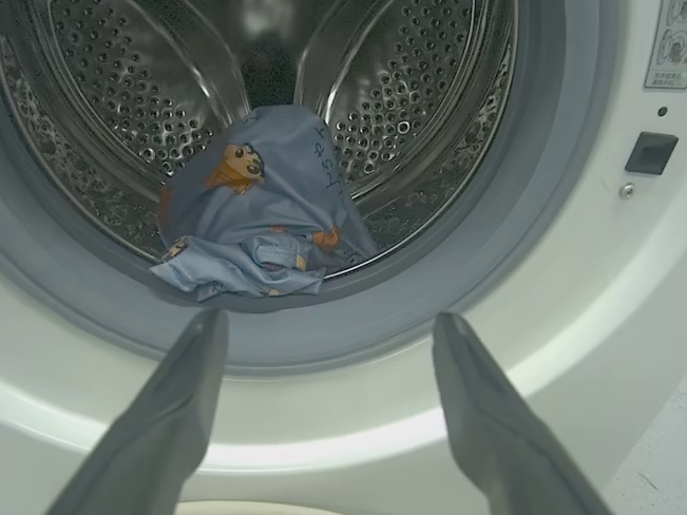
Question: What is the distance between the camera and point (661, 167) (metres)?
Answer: about 0.281 metres

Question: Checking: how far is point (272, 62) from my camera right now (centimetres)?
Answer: about 57.5 centimetres

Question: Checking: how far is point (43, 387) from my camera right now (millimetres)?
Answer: about 332 millimetres

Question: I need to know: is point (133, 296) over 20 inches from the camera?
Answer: no

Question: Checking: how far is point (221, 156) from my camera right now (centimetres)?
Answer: about 41.9 centimetres

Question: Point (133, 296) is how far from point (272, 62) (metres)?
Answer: about 0.346 metres

